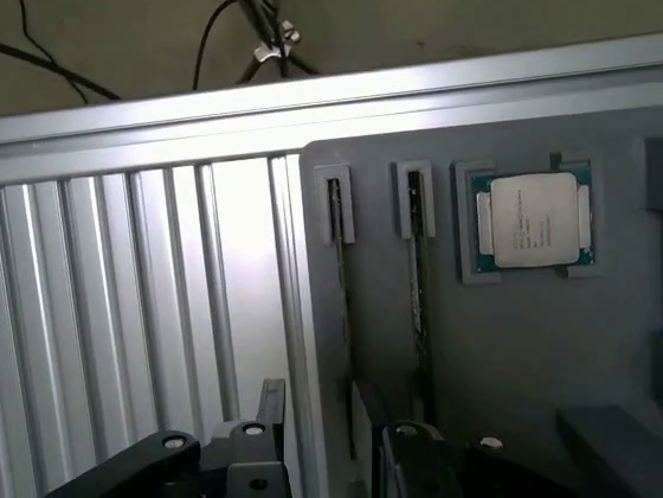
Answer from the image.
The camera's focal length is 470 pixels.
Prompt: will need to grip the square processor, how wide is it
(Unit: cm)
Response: Around 5.0 centimeters.

